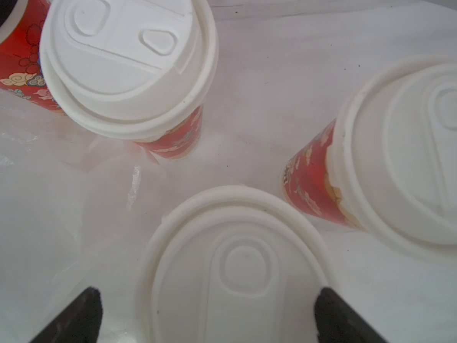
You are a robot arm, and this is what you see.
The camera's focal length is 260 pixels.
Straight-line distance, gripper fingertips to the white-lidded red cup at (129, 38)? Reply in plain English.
The gap between the jaw tips and the white-lidded red cup at (129, 38) is about 11.0 centimeters.

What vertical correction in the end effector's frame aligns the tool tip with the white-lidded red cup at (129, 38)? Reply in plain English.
The TCP, moving up or down in the gripper's own frame to center on the white-lidded red cup at (129, 38), needs to go 8.1 centimeters up.

